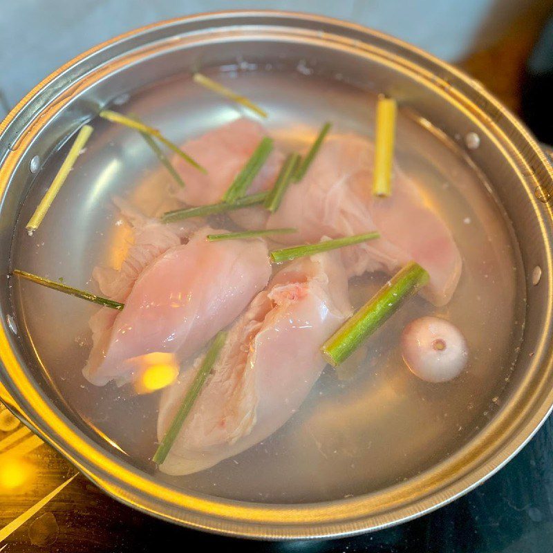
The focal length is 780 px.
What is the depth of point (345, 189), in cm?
47.3
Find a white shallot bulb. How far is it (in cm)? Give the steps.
Pixel: (434, 349)
Edges: (406, 326), (460, 372)
Size in the image = √((460 - 406)² + (372 - 326)²) = 71 px
Real size ≈ 3.9 cm
Depth = focal length · real size / size in the image = 780 · 3.9 / 71 = 42.8 cm
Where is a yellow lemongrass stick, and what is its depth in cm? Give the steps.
Pixel: (59, 179)
Edges: (29, 234), (88, 125)
Size in the image = √((88 - 29)² + (234 - 125)²) = 124 px
Real size ≈ 7.3 cm
Depth = focal length · real size / size in the image = 780 · 7.3 / 124 = 45.9 cm
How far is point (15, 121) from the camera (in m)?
0.428
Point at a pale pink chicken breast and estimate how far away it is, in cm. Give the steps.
Pixel: (259, 366)
Edges: (174, 472), (340, 260)
Size in the image = √((340 - 174)² + (472 - 260)²) = 269 px
Real size ≈ 14.1 cm
Depth = focal length · real size / size in the image = 780 · 14.1 / 269 = 40.9 cm
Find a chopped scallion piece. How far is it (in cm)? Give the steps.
Pixel: (189, 397)
Edges: (156, 462), (224, 332)
Size in the image = √((224 - 156)² + (462 - 332)²) = 147 px
Real size ≈ 7.5 cm
Depth = focal length · real size / size in the image = 780 · 7.5 / 147 = 39.8 cm
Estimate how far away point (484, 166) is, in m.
0.492
